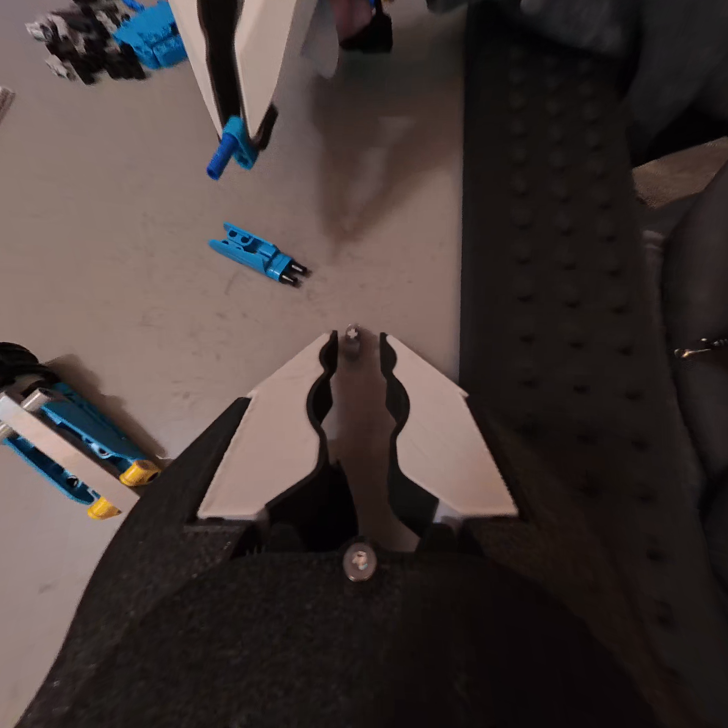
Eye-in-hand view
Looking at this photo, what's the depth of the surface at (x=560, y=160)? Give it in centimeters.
17.6cm
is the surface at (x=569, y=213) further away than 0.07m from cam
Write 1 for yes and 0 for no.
1
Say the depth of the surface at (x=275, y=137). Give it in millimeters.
201mm
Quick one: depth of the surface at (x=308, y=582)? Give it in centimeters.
4.9cm
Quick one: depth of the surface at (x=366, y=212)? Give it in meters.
0.187m
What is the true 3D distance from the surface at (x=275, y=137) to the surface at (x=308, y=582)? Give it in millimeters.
243mm
